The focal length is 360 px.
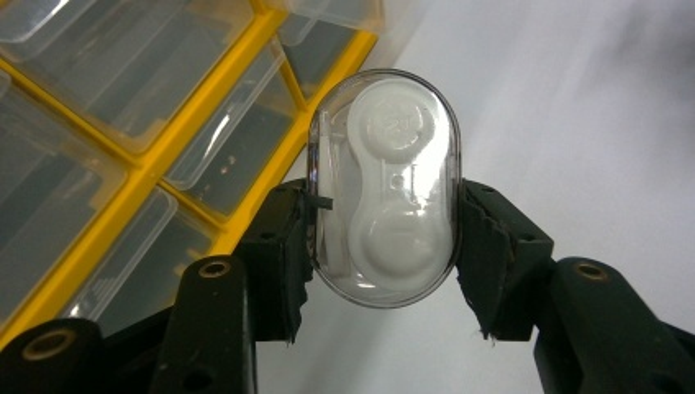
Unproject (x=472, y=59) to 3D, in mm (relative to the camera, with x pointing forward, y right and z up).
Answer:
(332, 117, 129)

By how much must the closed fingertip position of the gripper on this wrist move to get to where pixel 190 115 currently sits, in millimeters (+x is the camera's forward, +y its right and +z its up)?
(85, -97, 53)

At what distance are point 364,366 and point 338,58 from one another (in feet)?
0.835

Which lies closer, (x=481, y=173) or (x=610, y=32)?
(x=481, y=173)

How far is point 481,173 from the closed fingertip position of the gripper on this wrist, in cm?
19.5

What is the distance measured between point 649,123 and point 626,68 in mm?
59

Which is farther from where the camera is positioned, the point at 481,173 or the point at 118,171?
the point at 481,173

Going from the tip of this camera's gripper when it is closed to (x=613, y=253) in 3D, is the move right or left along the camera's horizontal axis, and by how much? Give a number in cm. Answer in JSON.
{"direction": "right", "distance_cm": 17.1}

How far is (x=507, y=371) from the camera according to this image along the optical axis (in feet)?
0.722

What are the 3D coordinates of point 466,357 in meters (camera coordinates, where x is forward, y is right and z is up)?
(0.227, 0.076, -0.102)

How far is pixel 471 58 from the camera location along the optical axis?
33.3cm

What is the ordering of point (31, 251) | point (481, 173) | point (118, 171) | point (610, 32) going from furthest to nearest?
point (610, 32)
point (481, 173)
point (118, 171)
point (31, 251)

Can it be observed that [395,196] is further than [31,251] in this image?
No

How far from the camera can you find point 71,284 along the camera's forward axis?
16.9 centimetres

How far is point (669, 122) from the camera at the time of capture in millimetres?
273

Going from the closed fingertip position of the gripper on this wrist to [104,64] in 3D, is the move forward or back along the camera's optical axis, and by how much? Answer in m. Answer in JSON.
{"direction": "forward", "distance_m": 0.042}

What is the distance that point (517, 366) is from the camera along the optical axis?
0.220 metres

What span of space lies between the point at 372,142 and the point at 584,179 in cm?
25.0

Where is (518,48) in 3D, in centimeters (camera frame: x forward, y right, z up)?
(32.9, 15.9, 13.9)

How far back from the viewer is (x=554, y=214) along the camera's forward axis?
25.7 centimetres

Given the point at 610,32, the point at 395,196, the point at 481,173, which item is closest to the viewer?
the point at 395,196

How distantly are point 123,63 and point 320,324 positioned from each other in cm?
19.4

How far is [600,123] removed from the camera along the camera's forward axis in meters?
0.282

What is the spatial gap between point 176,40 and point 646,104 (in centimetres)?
34.4

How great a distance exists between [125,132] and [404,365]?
8.33 inches

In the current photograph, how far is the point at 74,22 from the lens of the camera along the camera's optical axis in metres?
0.139

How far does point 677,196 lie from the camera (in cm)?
24.8
